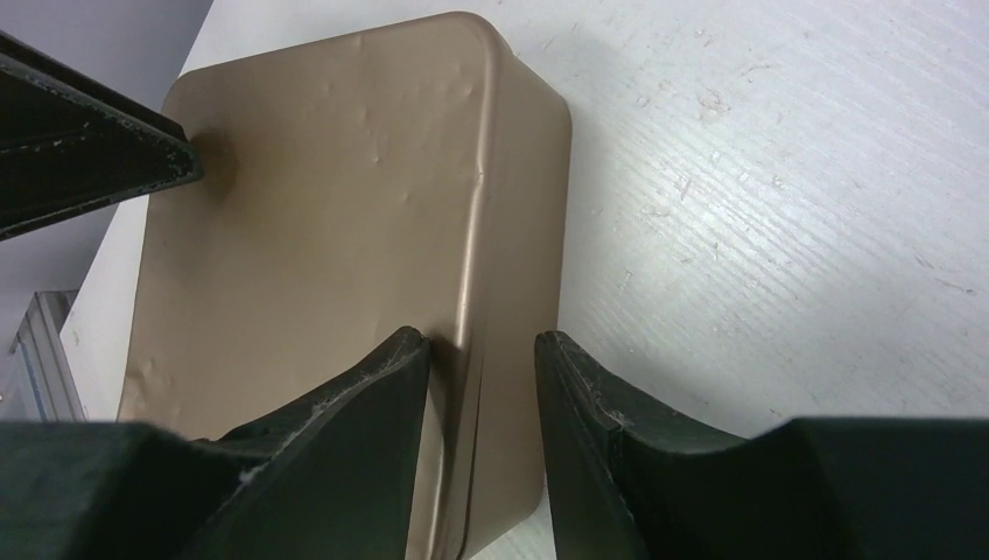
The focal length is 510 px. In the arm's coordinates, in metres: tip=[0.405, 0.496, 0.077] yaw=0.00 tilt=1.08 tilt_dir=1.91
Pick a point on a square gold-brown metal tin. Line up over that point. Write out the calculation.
Square gold-brown metal tin: pixel (369, 218)
Where the gripper would land: (480, 341)
Gap right in the picture ≈ -0.039 m
Gap up in the picture ≈ 0.040 m
Picture right, in the arm's axes = (cos(yaw), sin(yaw)) = (cos(0.00), sin(0.00)) = (1.000, 0.000)
Picture up, in the arm's axes = (-sin(yaw), cos(yaw)) = (0.000, 1.000)
Move = gap right × picture right + gap up × picture up = -0.039 × (1.000, 0.000) + 0.040 × (0.000, 1.000) = (-0.039, 0.040) m
Goal = tip + move = (0.405, 0.496) + (-0.039, 0.040) = (0.366, 0.536) m
Length of the move = √((-0.039)² + 0.040²) = 0.056 m
Lined up to begin with (within 0.02 m)? 0.056 ≥ 0.02, so no
